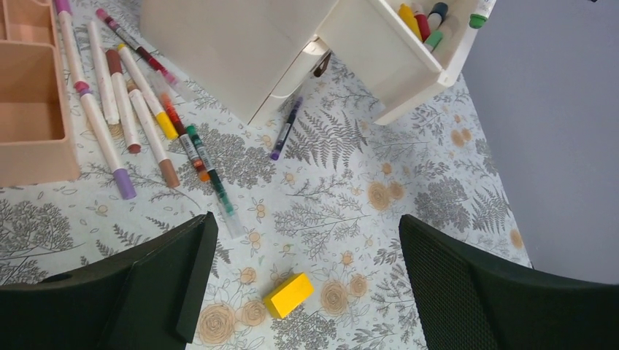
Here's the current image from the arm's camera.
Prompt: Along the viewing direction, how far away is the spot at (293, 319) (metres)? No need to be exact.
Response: Approx. 0.36 m.

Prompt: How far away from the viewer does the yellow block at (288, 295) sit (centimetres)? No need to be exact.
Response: Approx. 34 cm.

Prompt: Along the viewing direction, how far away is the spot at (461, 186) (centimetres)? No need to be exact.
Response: Approx. 60 cm.

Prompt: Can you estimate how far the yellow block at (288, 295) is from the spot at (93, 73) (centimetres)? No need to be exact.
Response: Approx. 32 cm.

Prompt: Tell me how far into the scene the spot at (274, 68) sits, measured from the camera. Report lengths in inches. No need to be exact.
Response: Approx. 13 in.

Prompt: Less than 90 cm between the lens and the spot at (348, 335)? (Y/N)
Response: Y.

